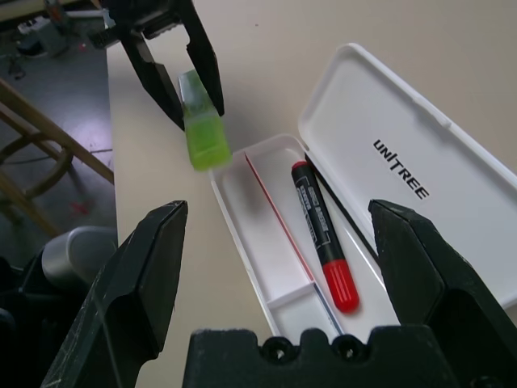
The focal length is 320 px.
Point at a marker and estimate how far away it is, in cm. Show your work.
Position in the image: (324, 234)
Endpoints: (300, 161), (351, 314)
Size in the image = sqrt((351 - 300)^2 + (314 - 161)^2) = 161 px
Real size: about 12.4 cm
Depth = focal length * real size / size in the image = 320 * 12.4 / 161 = 24.6 cm
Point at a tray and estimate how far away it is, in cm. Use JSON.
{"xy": [250, 203], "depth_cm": 26.4}
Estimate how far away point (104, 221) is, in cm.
131.4
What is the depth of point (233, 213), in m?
0.26
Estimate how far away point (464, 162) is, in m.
0.18
